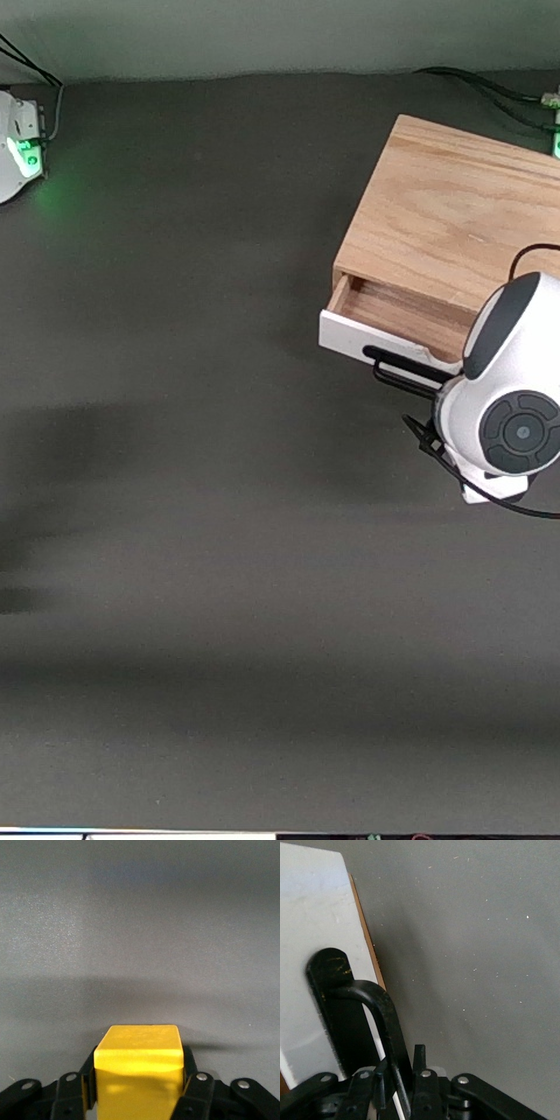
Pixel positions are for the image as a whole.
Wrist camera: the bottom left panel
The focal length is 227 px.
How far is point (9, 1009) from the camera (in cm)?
16.9
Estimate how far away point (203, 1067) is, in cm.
17.1
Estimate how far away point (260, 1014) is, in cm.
16.6
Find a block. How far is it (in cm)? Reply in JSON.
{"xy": [138, 1058], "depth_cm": 12.2}
